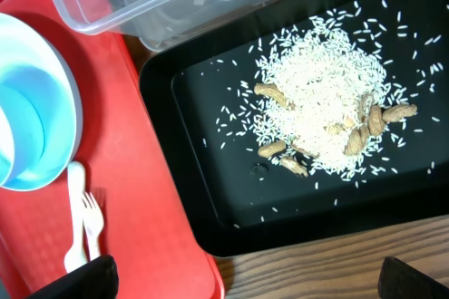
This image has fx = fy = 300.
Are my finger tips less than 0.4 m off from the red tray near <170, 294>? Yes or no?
Yes.
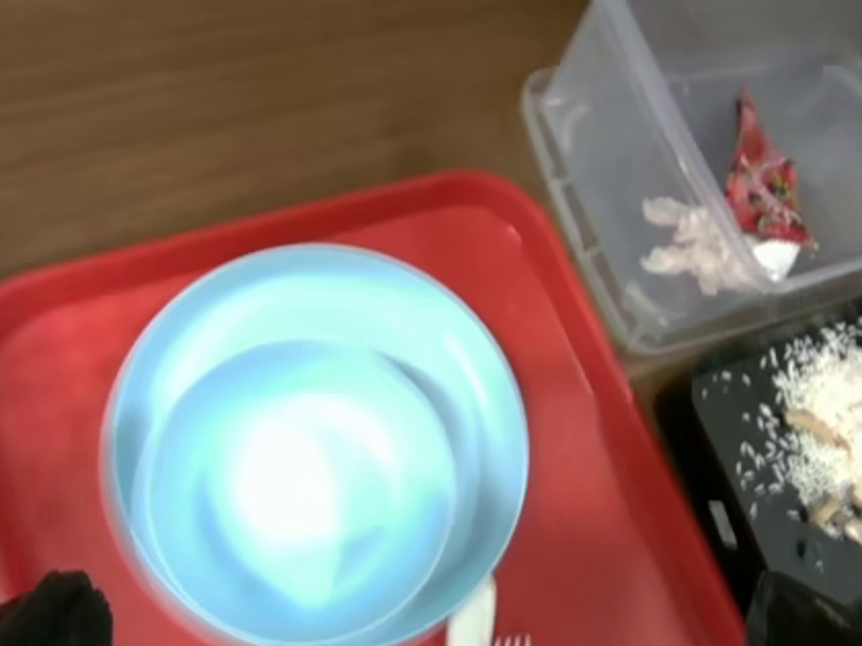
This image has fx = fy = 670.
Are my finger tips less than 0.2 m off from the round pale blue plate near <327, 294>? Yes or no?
No.
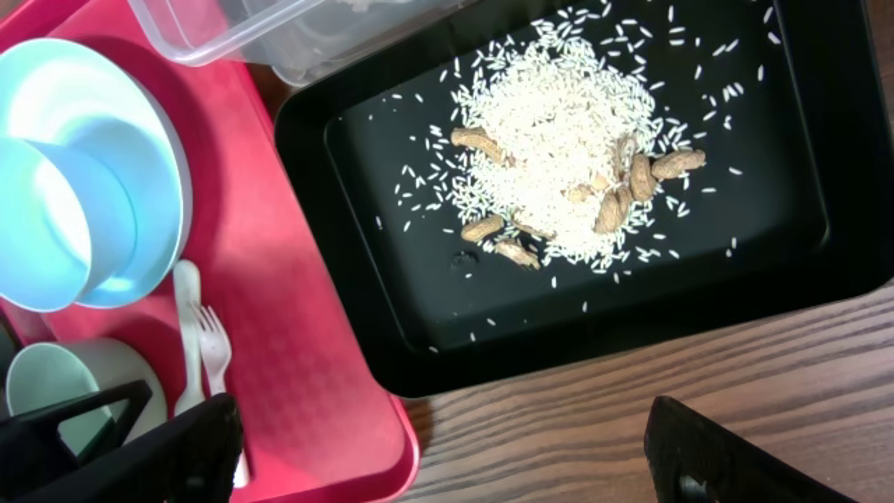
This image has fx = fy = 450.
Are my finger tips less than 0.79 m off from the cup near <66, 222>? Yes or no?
Yes.
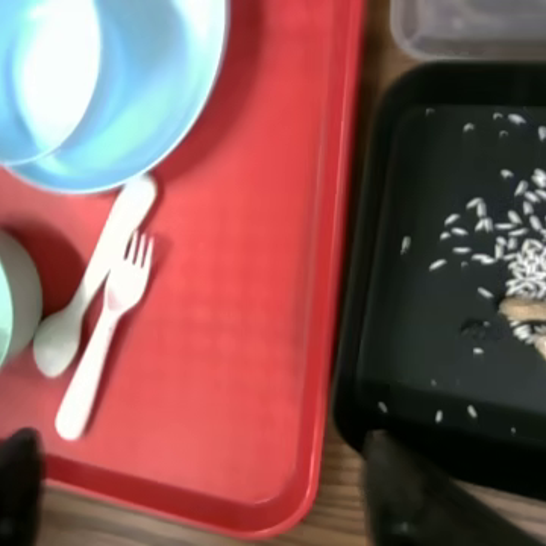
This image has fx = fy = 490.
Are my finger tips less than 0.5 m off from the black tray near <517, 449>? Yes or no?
Yes.
